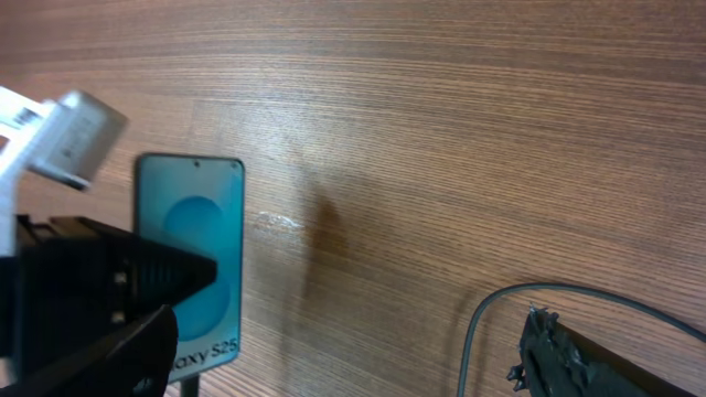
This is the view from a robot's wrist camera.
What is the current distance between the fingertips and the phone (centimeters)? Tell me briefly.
It measures 16.1 centimetres.
